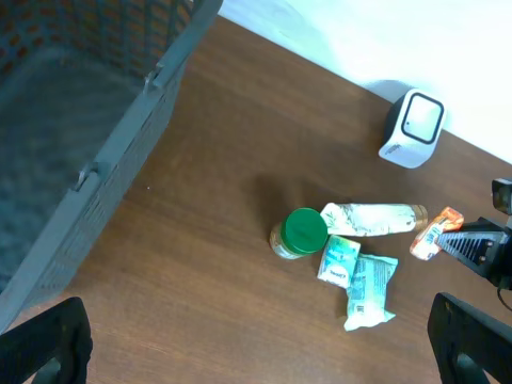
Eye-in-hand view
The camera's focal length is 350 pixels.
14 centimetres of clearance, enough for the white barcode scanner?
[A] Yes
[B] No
[A] Yes
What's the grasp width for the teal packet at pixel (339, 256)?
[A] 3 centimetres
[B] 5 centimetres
[B] 5 centimetres
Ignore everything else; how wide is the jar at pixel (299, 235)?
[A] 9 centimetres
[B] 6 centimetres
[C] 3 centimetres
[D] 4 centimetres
[B] 6 centimetres
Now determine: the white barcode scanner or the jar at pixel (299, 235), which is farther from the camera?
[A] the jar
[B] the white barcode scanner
[B] the white barcode scanner
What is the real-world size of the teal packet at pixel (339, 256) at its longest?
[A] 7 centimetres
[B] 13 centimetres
[A] 7 centimetres
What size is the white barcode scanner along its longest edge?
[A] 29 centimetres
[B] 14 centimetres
[B] 14 centimetres
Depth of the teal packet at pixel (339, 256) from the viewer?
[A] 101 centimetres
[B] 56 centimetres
[B] 56 centimetres
